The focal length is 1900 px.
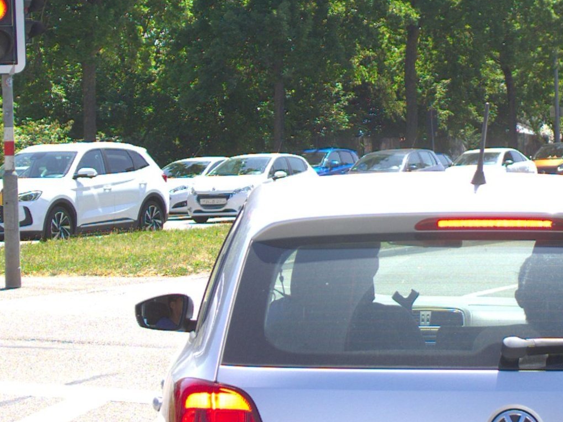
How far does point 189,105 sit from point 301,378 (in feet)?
188

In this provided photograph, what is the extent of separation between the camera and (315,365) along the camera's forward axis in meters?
4.22

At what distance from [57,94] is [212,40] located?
27.5ft

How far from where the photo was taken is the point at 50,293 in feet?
62.4

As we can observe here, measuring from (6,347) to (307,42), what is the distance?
4065 centimetres

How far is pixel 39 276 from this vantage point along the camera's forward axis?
21924 millimetres

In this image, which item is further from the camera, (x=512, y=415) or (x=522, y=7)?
(x=522, y=7)

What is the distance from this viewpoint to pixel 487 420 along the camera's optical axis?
12.9 ft

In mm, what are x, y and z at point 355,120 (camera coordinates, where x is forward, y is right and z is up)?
(72179, 2830, 3433)

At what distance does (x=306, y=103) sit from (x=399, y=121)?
41.5 ft

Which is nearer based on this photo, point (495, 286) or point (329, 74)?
point (495, 286)

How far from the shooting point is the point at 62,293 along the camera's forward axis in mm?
19078

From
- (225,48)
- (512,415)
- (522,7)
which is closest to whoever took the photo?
(512,415)

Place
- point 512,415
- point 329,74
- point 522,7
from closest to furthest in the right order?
point 512,415
point 522,7
point 329,74

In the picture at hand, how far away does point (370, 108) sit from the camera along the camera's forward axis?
3095 inches

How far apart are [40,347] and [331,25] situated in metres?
42.4

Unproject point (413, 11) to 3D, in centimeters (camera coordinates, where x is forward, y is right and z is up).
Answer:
(5593, 391, 585)

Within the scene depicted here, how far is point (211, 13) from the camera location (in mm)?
56986

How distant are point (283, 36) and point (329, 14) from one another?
12.3 m

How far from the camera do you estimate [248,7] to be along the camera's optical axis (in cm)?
5337

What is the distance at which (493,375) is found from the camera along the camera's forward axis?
13.1 feet

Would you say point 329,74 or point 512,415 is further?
point 329,74

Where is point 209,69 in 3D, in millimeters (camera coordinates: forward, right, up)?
(54860, -2088, 4061)
